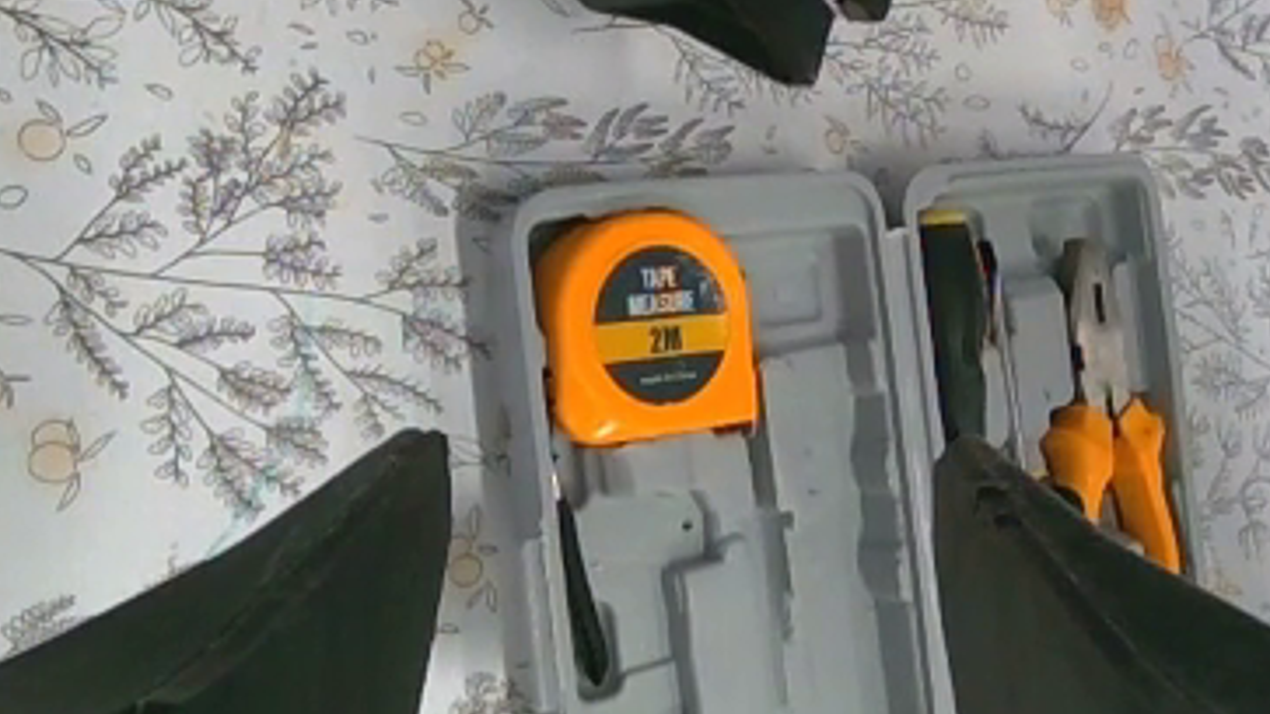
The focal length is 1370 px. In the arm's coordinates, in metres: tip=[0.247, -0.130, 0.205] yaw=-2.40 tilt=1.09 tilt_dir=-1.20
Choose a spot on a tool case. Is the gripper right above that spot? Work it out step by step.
Tool case: at (760, 565)
Going straight down, the gripper lands at: (205, 437)
Gap right in the picture ≈ 0.145 m
Gap up in the picture ≈ -0.035 m
Picture right, in the arm's axes = (cos(yaw), sin(yaw)) = (cos(-2.40), sin(-2.40)) = (-0.737, -0.675)
Picture up, in the arm's axes = (-sin(yaw), cos(yaw)) = (0.675, -0.737)
Move = gap right * picture right + gap up * picture up = 0.145 * (-0.737, -0.675) + (-0.035) * (0.675, -0.737) = (-0.130, -0.072) m
Goal = tip + move = (0.247, -0.130) + (-0.130, -0.072) = (0.117, -0.202) m
Length of the move = sqrt((-0.130)^2 + (-0.072)^2) = 0.149 m
Lined up (within 0.02 m)? 0.149 >= 0.02, so no
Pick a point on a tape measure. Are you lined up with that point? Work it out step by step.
Tape measure: at (645, 299)
Going straight down, the gripper lands at: (205, 437)
Gap right in the picture ≈ 0.100 m
Gap up in the picture ≈ 0.035 m
Picture right, in the arm's axes = (cos(yaw), sin(yaw)) = (cos(-2.40), sin(-2.40)) = (-0.737, -0.675)
Picture up, in the arm's axes = (-sin(yaw), cos(yaw)) = (0.675, -0.737)
Move = gap right * picture right + gap up * picture up = 0.100 * (-0.737, -0.675) + 0.035 * (0.675, -0.737) = (-0.050, -0.093) m
Goal = tip + move = (0.247, -0.130) + (-0.050, -0.093) = (0.197, -0.223) m
Length of the move = sqrt((-0.050)^2 + (-0.093)^2) = 0.106 m
Lined up (within 0.02 m)? 0.106 >= 0.02, so no
